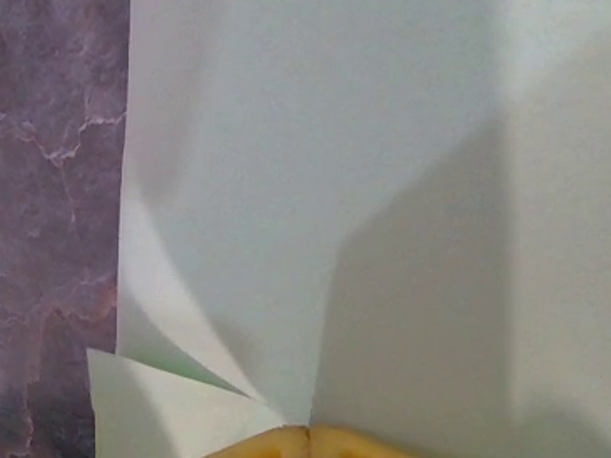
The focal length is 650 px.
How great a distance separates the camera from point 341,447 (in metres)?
0.083

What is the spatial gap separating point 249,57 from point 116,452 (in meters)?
0.082

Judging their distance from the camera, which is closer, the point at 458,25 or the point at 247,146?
the point at 458,25

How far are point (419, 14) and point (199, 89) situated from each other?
0.038 meters

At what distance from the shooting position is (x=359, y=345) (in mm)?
86

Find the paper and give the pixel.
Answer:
(476, 117)

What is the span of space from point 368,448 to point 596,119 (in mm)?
48

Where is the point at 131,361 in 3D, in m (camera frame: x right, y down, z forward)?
(-0.031, 0.024, 0.119)

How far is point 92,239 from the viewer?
0.124 metres

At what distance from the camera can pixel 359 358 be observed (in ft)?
0.283

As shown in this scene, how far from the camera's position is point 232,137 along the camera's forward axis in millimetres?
95

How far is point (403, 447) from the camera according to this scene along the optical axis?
8.4 cm

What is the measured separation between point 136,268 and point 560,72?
78mm

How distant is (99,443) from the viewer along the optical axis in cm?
13.2

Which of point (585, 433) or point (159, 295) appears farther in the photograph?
point (159, 295)

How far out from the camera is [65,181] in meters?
0.126

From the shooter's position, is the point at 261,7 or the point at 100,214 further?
the point at 100,214

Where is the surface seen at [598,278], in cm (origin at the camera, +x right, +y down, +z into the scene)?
(2.9, 0.5, 6.5)
